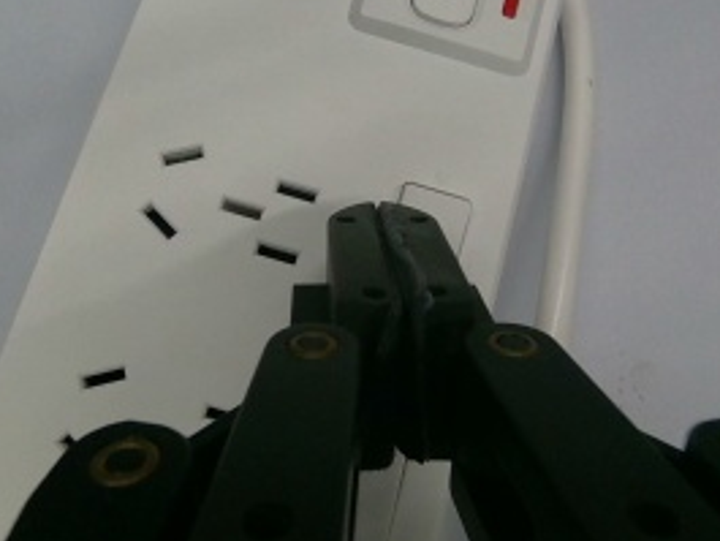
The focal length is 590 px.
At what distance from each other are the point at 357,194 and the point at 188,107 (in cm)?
3.7

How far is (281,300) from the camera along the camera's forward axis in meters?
0.109

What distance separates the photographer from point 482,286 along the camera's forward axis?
0.111m

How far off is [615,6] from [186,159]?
0.381 ft

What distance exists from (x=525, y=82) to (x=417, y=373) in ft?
0.229

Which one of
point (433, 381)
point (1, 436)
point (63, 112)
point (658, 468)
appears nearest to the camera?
point (658, 468)

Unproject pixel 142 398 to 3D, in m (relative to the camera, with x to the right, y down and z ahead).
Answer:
(-0.039, 0.023, 0.104)

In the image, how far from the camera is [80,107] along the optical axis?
0.137 meters

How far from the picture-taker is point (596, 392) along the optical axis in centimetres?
6.7

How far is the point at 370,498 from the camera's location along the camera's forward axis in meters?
0.098

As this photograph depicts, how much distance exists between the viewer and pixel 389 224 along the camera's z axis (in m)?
0.091

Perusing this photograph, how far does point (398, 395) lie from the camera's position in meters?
0.082

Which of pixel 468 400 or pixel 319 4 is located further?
pixel 319 4

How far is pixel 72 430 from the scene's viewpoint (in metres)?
0.102

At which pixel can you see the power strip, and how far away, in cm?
(305, 129), 11.4 cm

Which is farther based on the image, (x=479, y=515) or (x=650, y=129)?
(x=650, y=129)

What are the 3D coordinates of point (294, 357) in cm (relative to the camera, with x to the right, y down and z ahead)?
(-0.8, 1.0, 7.0)

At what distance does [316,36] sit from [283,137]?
23mm
